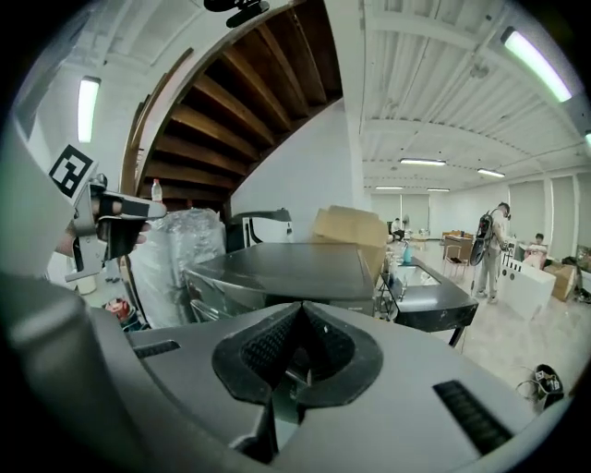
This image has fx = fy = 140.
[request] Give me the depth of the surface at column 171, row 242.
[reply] 57.0 cm
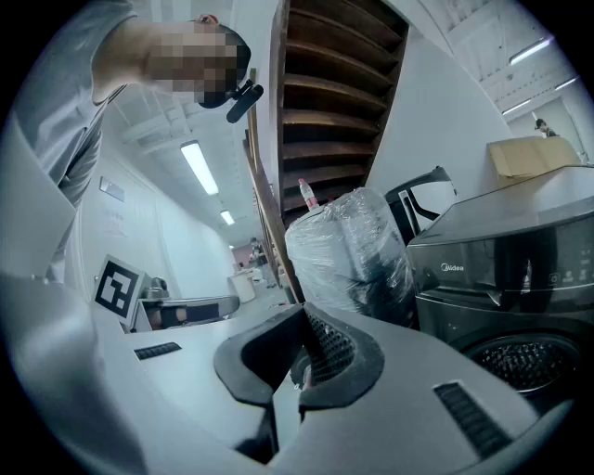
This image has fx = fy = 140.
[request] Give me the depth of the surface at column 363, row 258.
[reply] 58.4 cm
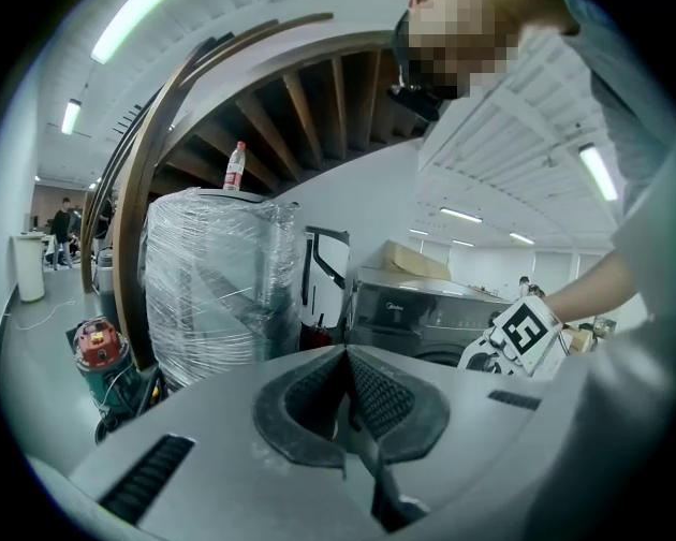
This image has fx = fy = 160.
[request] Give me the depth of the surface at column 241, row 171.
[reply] 54.1 cm
